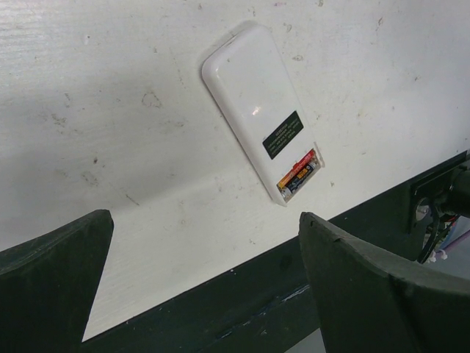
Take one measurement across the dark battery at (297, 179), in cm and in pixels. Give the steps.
Real size ≈ 3.0 cm
Opposite edges: (289, 189), (313, 164)
Size in pixels = √((313 - 289)² + (189 - 164)²) = 35 px
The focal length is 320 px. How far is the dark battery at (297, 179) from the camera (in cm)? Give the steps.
Depth = focal length × real size / size in pixels = 320 × 3.0 / 35 = 27.4 cm
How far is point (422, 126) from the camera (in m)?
0.365
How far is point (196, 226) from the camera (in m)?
0.235
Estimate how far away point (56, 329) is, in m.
0.099
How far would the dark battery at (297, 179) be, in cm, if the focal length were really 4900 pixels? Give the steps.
Depth = focal length × real size / size in pixels = 4900 × 3.0 / 35 = 420.0 cm
